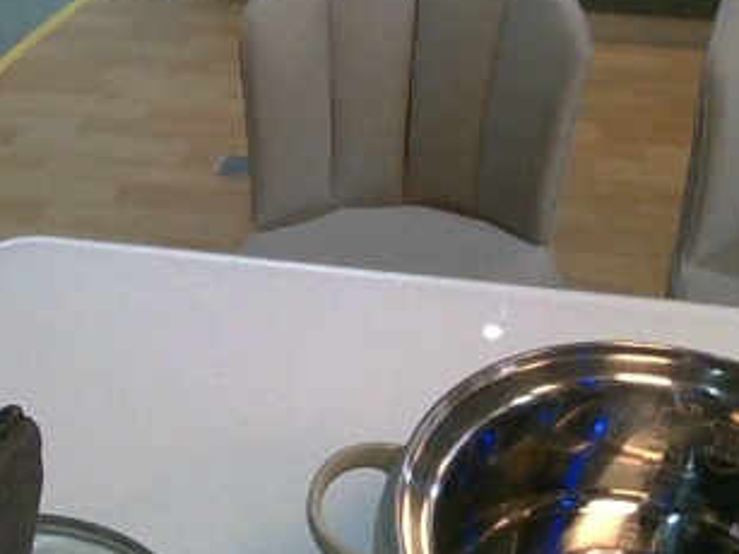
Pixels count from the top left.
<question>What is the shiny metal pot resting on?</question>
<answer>The pot is resting on the white table.</answer>
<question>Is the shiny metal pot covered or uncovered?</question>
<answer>uncovered</answer>
<question>For this image, is the camera closer to the point at (658, 360) or not, when compared with the point at (692, 191)? Reply YES or NO.</question>
<answer>YES</answer>
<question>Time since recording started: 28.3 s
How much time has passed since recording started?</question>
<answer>28.3 seconds have passed since recording started.</answer>
<question>Where along the depth axis is the point at (376, 44), counting from the camera? Use metres.</question>
<answer>about 1.39 metres</answer>
<question>How much distance lies between the chairs seen at (412, 66) and the point at (658, 360), point to point? Use metres.</question>
<answer>about 1.01 metres</answer>
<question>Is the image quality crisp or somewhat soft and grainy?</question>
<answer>somewhat soft and grainy</answer>
